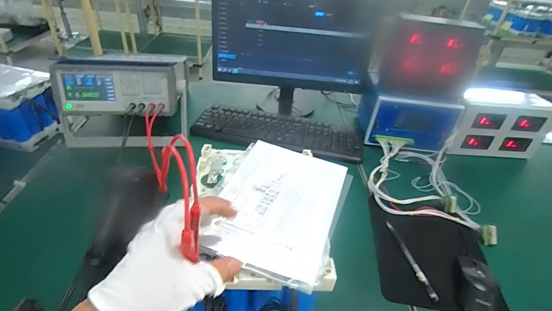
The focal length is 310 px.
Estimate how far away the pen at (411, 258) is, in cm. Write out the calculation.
Edge pixels: (385, 221), (437, 302)
Actual span across the view ≈ 16.9 cm
Apparent span = √((437 − 385)² + (302 − 221)²) = 96 px
Distance from the camera = focal length × actual span ÷ apparent span = 310 × 16.9 ÷ 96 = 54.6 cm
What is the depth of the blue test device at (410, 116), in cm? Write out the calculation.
Edge pixels: (357, 110), (453, 130)
Actual span across the view ≈ 26.1 cm
Apparent span = √((453 − 357)² + (130 − 110)²) = 98 px
Distance from the camera = focal length × actual span ÷ apparent span = 310 × 26.1 ÷ 98 = 82.6 cm
